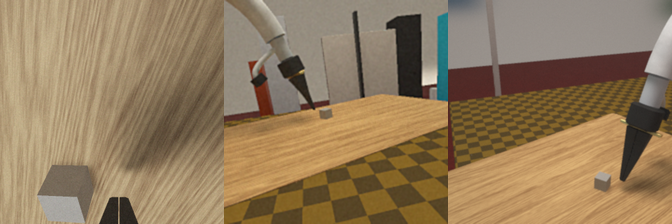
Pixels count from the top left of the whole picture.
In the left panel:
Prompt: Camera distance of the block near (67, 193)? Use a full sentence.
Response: Seen from the camera, the block near (67, 193) lies at a depth of 16.0 cm.

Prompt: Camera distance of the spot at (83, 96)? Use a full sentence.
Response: Seen from the camera, the spot at (83, 96) lies at a depth of 14.8 cm.

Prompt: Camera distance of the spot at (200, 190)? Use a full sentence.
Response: Seen from the camera, the spot at (200, 190) lies at a depth of 17.5 cm.

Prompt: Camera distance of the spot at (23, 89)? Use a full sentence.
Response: Seen from the camera, the spot at (23, 89) lies at a depth of 15.2 cm.

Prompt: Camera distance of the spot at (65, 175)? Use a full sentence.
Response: Seen from the camera, the spot at (65, 175) lies at a depth of 17.4 cm.

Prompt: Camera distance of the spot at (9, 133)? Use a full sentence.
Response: Seen from the camera, the spot at (9, 133) lies at a depth of 17.4 cm.

